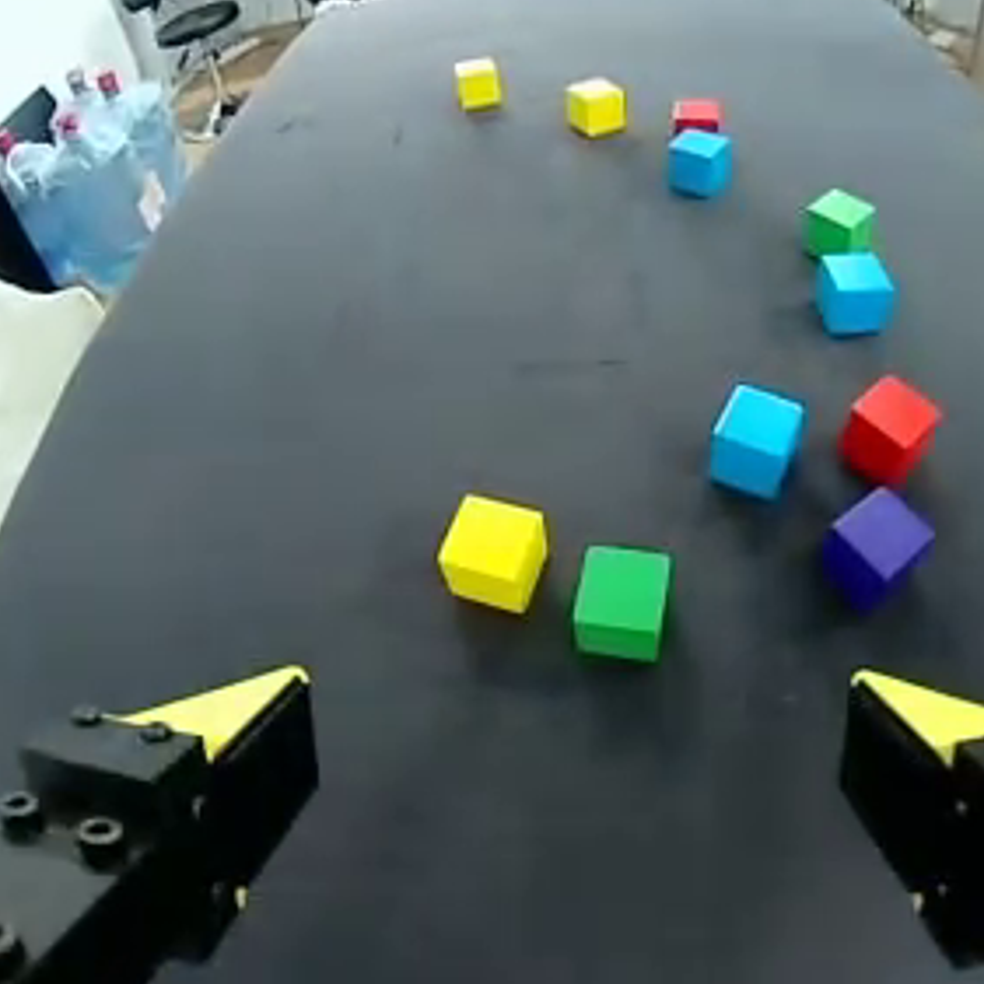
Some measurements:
In reality, the green cube seen at (625, 583) is 3 centimetres wide.
A gripper closing on the yellow cube seen at (499, 541) needs an opening of about 4 centimetres.
Of the blue cube seen at (758, 432) and the green cube seen at (625, 583), the more remote from the camera is the blue cube.
